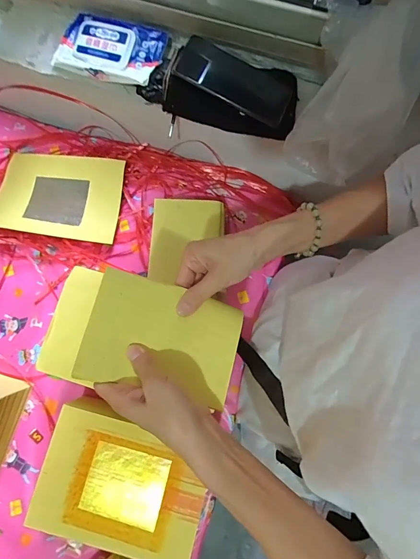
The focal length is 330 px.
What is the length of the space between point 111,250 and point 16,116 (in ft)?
1.157

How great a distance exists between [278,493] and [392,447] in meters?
0.146

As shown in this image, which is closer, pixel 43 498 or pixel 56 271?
pixel 43 498

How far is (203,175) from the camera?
24.19 inches

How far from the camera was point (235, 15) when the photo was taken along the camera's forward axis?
45.0cm

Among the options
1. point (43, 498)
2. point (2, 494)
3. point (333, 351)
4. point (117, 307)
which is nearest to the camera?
point (333, 351)

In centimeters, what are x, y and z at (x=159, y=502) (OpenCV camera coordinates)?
(-6.9, 30.7, 45.4)

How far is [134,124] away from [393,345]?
1.841 ft

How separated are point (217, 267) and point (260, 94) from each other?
0.364 metres

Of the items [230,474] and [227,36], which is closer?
[230,474]

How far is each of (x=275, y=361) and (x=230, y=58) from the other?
44.5 centimetres

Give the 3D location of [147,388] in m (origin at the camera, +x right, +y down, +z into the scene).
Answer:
(-0.058, 0.101, 0.305)

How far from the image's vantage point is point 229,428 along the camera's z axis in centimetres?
55.4

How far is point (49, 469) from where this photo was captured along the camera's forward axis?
1.505 ft

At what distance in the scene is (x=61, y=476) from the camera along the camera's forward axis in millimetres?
457

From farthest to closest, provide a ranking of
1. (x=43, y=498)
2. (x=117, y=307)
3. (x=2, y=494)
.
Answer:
(x=2, y=494) > (x=43, y=498) > (x=117, y=307)

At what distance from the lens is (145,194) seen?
62.5 cm

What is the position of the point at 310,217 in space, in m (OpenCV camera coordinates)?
(0.108, -0.066, 0.354)

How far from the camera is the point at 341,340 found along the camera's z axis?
0.270 metres

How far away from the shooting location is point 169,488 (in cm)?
45.7

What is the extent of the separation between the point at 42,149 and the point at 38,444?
0.541m

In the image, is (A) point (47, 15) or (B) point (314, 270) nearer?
(B) point (314, 270)

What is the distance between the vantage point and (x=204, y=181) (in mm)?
617
